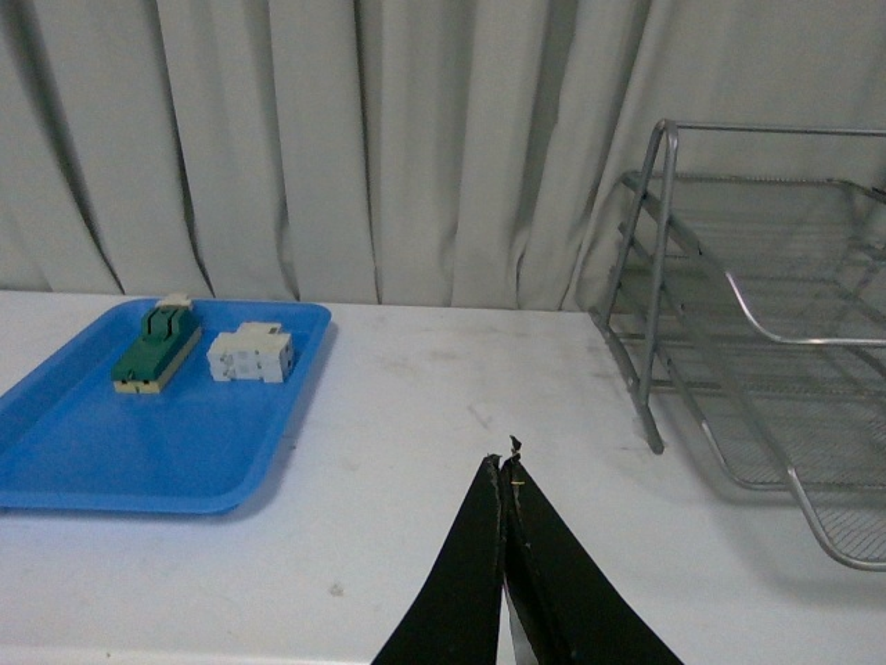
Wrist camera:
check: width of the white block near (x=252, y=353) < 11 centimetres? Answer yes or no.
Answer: Yes
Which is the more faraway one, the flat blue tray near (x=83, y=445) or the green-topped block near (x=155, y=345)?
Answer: The green-topped block is more distant.
